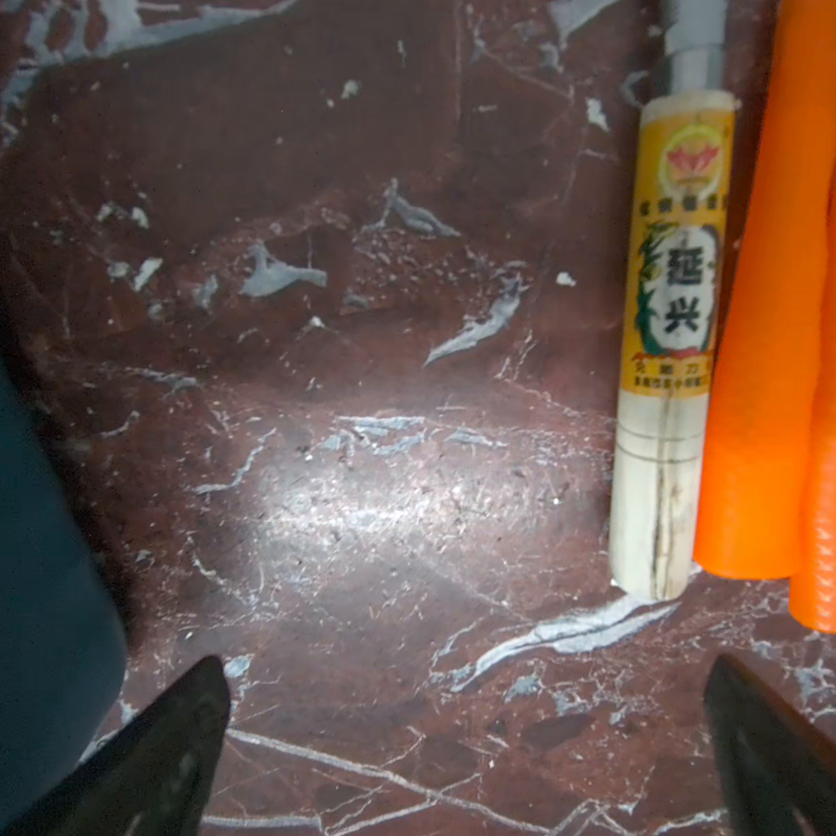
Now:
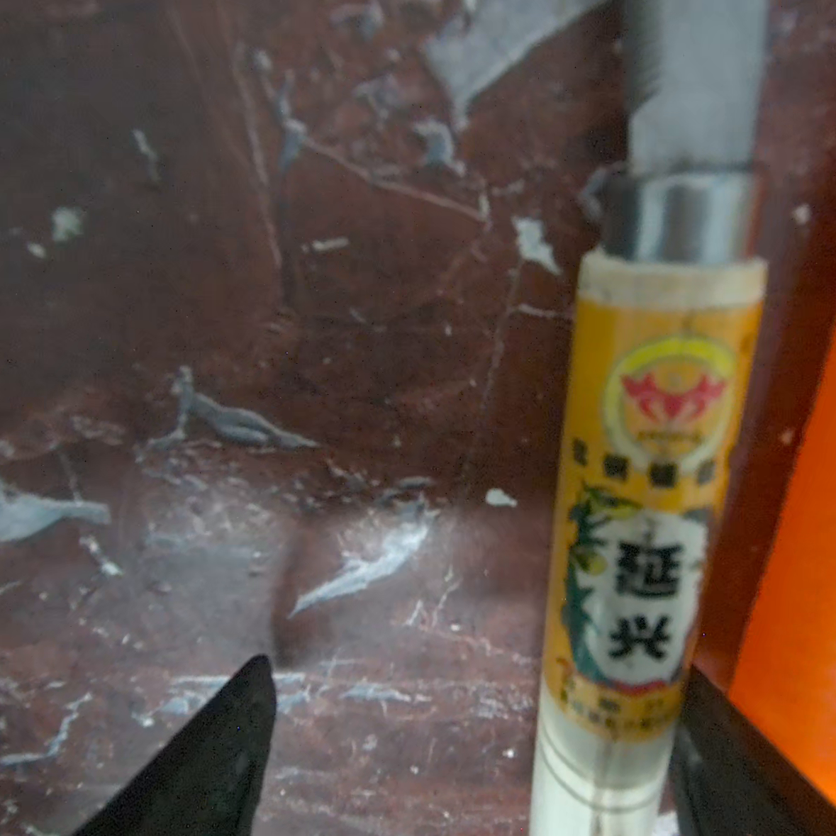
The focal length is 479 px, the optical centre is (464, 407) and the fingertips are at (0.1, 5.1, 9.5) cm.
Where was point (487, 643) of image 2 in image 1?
[548, 396]
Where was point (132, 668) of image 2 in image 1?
[310, 406]
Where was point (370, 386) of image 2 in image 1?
[498, 196]
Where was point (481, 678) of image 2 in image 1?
[542, 428]
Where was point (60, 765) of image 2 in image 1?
[237, 496]
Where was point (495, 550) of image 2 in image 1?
[559, 319]
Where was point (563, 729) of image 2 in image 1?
[635, 408]
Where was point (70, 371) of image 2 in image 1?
[328, 178]
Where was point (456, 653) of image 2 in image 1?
[527, 404]
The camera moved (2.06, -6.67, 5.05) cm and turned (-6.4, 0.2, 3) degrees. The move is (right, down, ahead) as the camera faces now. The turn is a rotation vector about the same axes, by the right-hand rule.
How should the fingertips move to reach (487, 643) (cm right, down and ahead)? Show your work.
Match in image 1: (548, 396)
Lens distortion: small
With the camera's turn undone = (548, 396) rotated by (6.4, -0.2, -3) degrees = (545, 338)
Shift in y = 338 - 643 = -305 px
Pixels from centre = 338 - 407 = -69 px
Depth = (focal length * move down - pixels from centre * move ahead) / shift = (479 * (-6.67) - (-69) * 5.05) / (-305) = (-3194.93 - (-348.45)) / (-305) = -2846.48 / (-305) = 9.3 cm
Right of the camera: about 0.4 cm
Down from the camera: about 4.3 cm
From the fingertips = (right, down, depth) - fingertips = (0.4, 4.3, 9.3) - (0.1, 5.1, 9.5) = (0.3, -0.8, -0.2) cm
Between the fingers? yes
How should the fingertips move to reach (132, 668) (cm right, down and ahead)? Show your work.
Match in image 1: (310, 406)
Lens distortion: small
With the camera's turn undone = (310, 406) rotated by (6.4, -0.2, -3) degrees = (306, 360)
Shift in y = 360 - 668 = -308 px
Pixels from centre = 360 - 407 = -47 px
Depth = (focal length * move down - pixels from centre * move ahead) / shift = (479 * (-6.67) - (-47) * 5.05) / (-308) = (-3194.93 - (-237.35)) / (-308) = -2957.58 / (-308) = 9.6 cm
Right of the camera: about -6.7 cm
Down from the camera: about 4.9 cm
From the fingertips = (right, down, depth) - fingertips = (-6.7, 4.9, 9.6) - (0.1, 5.1, 9.5) = (-6.8, -0.2, 0.1) cm
Between the fingers? no
